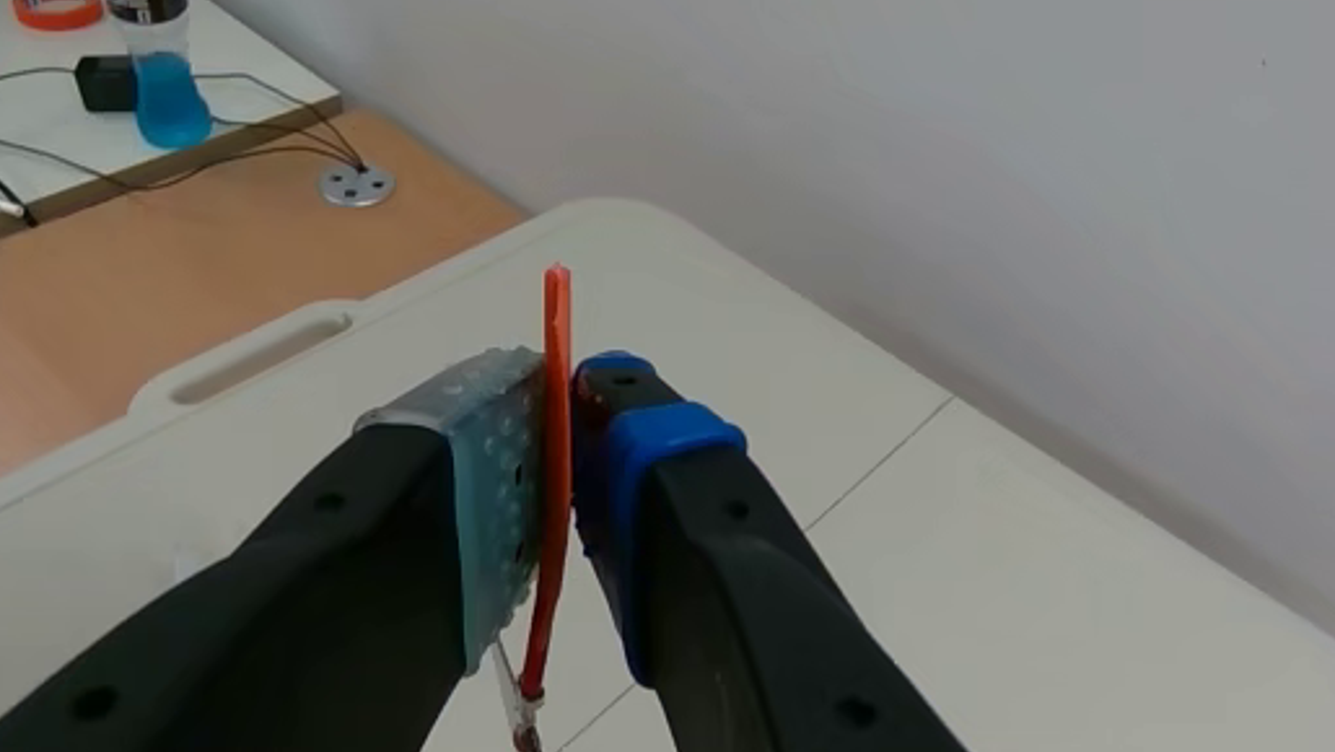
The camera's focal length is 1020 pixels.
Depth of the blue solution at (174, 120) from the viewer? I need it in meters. 0.997 meters.
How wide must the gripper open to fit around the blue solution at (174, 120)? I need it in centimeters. Approximately 6.0 centimeters.
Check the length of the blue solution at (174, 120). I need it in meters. Around 0.090 meters long.
